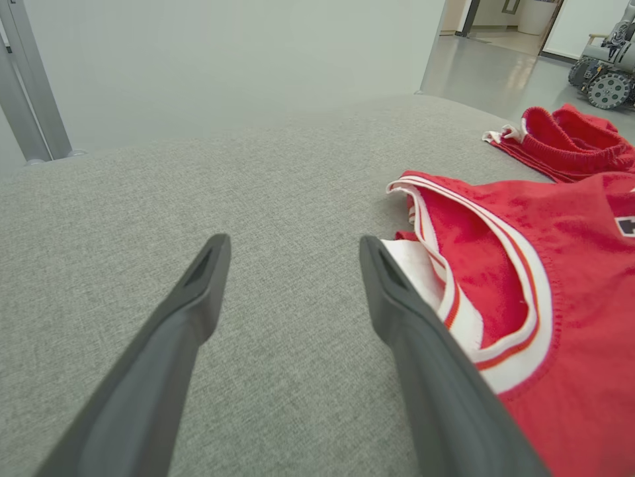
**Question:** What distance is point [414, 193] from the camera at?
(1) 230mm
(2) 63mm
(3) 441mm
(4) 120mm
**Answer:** (1)

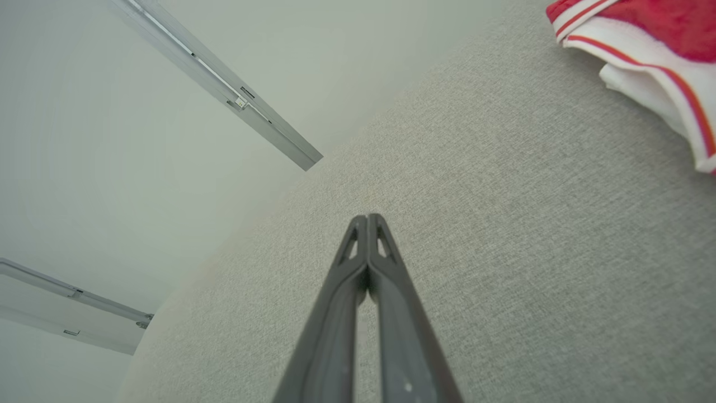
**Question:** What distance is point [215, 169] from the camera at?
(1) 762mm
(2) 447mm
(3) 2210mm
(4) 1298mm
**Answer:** (1)

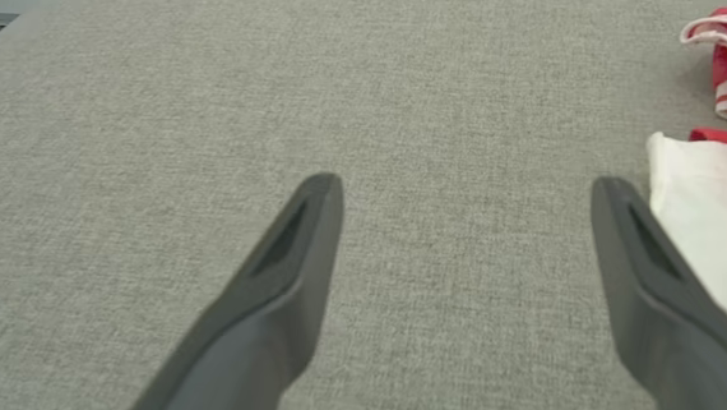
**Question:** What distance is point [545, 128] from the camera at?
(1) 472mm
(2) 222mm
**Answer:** (2)

